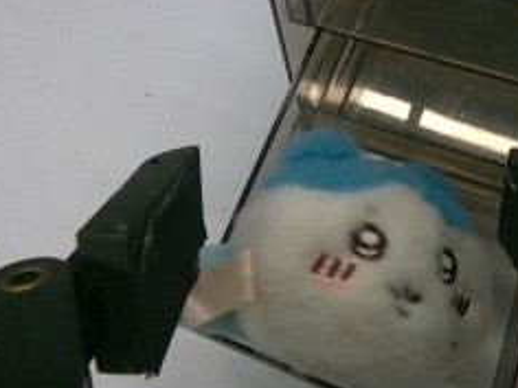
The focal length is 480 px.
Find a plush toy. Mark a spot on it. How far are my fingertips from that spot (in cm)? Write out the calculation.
Where the fingertips would meet: at (348, 176), depth ≈ 11.2 cm
Plush toy: at (345, 277), depth ≈ 7.9 cm
Forward = object depth − fingertip depth = 7.9 − 11.2 = -3.3 cm
Right of the fingertips ≈ -0.3 cm
Down from the fingertips ≈ 1.5 cm
Distance = √(forward² + right² + down²) = √((-3.3)² + (-0.3)² + 1.5²) = 3.6 cm
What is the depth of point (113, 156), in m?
0.201
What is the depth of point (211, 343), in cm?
16.2
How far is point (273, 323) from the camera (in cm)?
7.9
